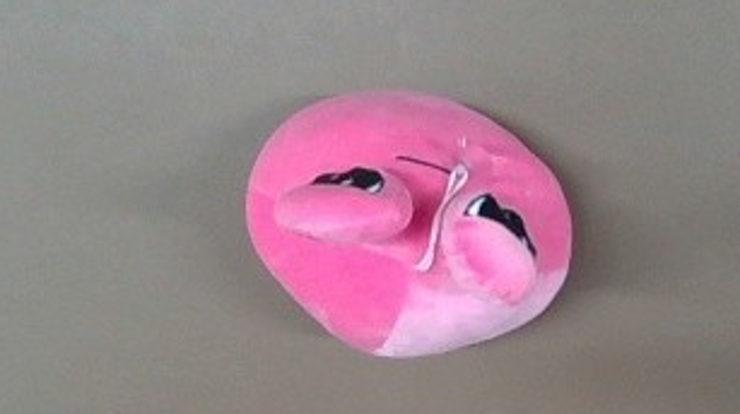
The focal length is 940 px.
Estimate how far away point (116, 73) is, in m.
0.594
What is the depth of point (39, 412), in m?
0.668
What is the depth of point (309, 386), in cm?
64.4
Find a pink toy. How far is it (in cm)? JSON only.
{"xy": [406, 217], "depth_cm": 43.4}
